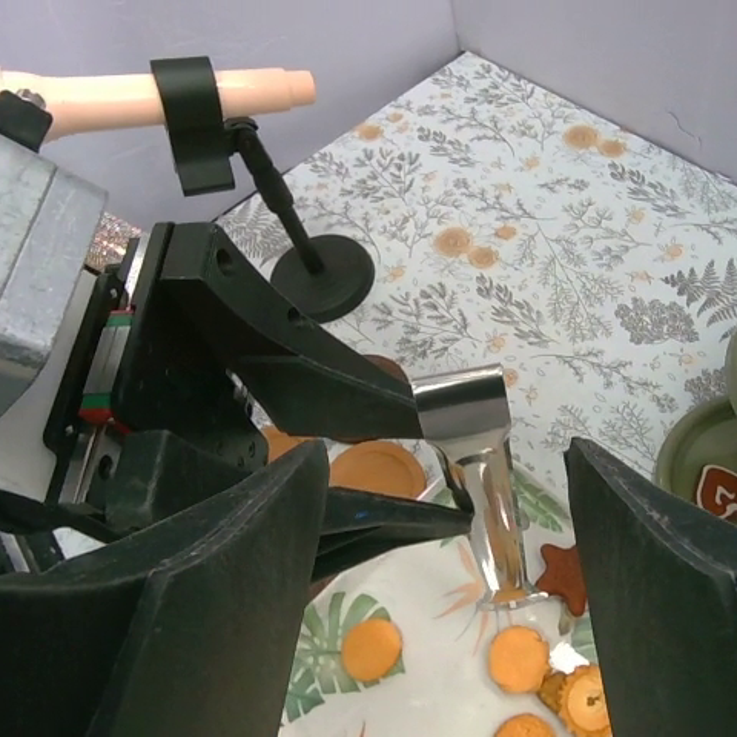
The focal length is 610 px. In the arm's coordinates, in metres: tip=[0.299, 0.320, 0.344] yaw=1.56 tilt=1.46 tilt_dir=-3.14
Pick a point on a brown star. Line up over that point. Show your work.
Brown star: at (562, 579)
Where the gripper would land: (524, 651)
Gap right in the image: about 0.030 m
Gap up in the image: about 0.044 m
Image right, in the arm's axes = (cos(yaw), sin(yaw)) = (cos(1.56), sin(1.56)) = (0.011, 1.000)
Image up, in the arm's axes = (-sin(yaw), cos(yaw)) = (-1.000, 0.011)
Move = gap right * image right + gap up * image up = 0.030 * (0.011, 1.000) + 0.044 * (-1.000, 0.011) = (-0.044, 0.030) m
New position = tip + move = (0.299, 0.320) + (-0.044, 0.030) = (0.255, 0.350) m
Length of the move = sqrt((-0.044)^2 + 0.030^2) = 0.053 m
Already lined up (within 0.02 m)? 0.053 >= 0.02, so no
